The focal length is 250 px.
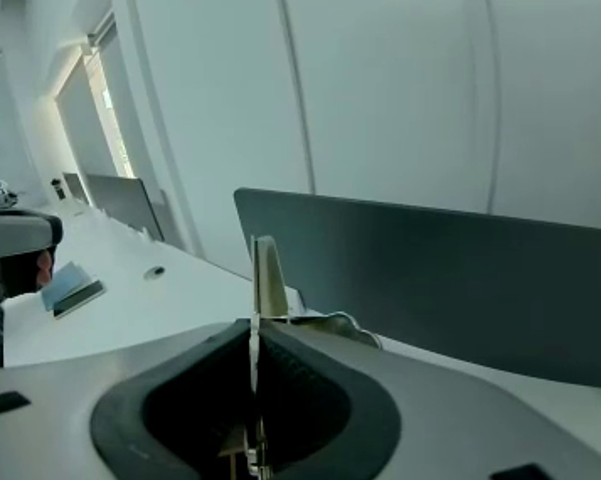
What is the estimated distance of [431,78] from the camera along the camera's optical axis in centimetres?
30.0

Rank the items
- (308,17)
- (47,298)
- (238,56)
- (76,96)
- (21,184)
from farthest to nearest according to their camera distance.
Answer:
(21,184) > (76,96) > (47,298) > (238,56) > (308,17)

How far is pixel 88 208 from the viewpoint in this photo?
132.2 cm

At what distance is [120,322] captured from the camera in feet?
1.674

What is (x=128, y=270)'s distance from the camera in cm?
68.9

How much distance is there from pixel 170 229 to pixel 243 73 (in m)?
0.645

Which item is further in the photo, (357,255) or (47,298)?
(47,298)

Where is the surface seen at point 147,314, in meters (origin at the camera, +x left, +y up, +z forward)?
(0.354, -0.189, 0.534)

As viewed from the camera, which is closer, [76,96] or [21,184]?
[76,96]

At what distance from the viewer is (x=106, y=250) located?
815 millimetres

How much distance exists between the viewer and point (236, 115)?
48.5 cm

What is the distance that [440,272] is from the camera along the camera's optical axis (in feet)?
1.026

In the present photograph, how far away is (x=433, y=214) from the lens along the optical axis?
27.7 cm

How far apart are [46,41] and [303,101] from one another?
5.950 ft

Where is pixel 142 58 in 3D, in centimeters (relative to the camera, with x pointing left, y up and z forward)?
(42.9, 50.4, 50.6)

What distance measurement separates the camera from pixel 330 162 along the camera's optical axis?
44.7 cm

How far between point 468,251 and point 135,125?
1.347 meters

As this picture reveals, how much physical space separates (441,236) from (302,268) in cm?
23.5

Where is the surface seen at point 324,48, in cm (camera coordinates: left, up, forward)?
(-4.9, 29.9, 33.8)

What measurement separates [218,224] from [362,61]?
1.876 feet

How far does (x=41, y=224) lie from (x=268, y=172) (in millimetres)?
434

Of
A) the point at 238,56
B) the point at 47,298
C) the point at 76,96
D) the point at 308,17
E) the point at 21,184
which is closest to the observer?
the point at 308,17

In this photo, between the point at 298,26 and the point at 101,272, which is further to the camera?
the point at 101,272
